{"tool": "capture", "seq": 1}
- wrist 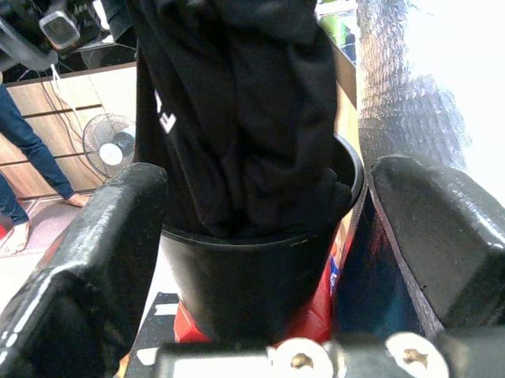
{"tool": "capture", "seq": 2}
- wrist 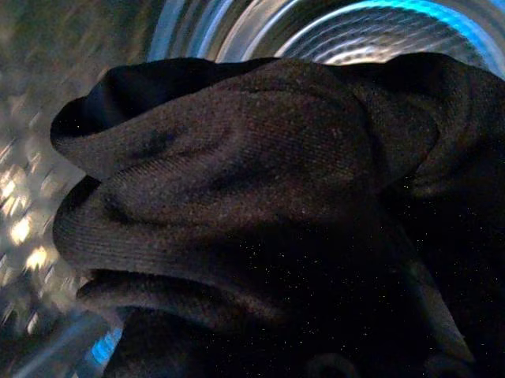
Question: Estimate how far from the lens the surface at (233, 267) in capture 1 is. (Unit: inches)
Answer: about 12 in

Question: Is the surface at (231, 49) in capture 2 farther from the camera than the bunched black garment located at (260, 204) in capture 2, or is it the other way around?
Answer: the surface at (231, 49) in capture 2

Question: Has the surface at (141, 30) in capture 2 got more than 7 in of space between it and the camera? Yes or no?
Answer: yes

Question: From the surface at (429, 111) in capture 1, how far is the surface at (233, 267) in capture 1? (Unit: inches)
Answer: about 8 in

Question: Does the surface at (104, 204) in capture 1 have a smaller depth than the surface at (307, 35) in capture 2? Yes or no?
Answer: yes

